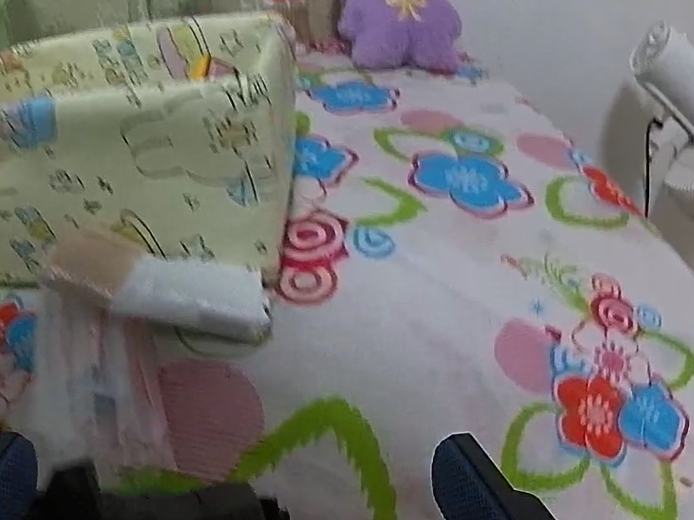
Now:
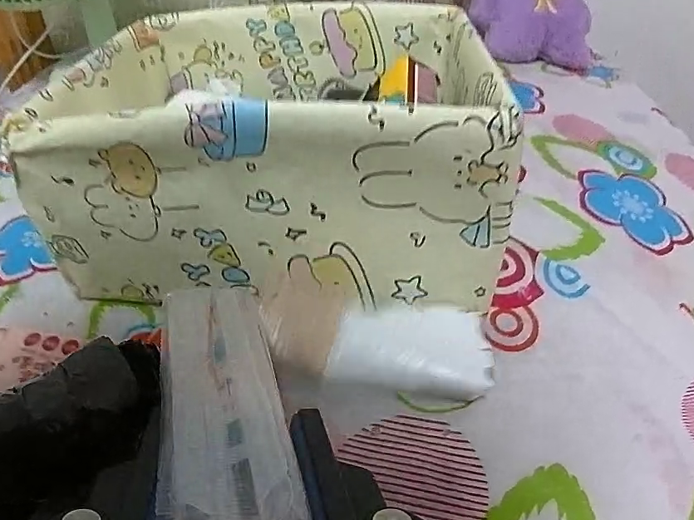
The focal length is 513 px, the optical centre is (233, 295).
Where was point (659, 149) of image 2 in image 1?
[513, 132]
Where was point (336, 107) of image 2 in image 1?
[107, 94]
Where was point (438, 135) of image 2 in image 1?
[188, 107]
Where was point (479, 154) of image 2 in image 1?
[223, 117]
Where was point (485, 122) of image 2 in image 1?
[226, 90]
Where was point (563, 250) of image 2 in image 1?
[377, 218]
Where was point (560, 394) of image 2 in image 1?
[350, 337]
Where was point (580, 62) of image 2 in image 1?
[447, 65]
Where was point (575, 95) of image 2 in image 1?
[434, 93]
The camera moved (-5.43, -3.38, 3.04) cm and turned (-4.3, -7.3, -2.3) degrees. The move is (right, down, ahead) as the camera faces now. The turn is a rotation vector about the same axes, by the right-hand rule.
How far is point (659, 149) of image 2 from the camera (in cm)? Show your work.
Same point in image 1: (513, 132)
Lens distortion: too large to triangulate
Estimated depth ≈ 27.9 cm
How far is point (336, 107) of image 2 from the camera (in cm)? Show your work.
Same point in image 1: (107, 94)
Lens distortion: too large to triangulate
Estimated depth ≈ 14.6 cm
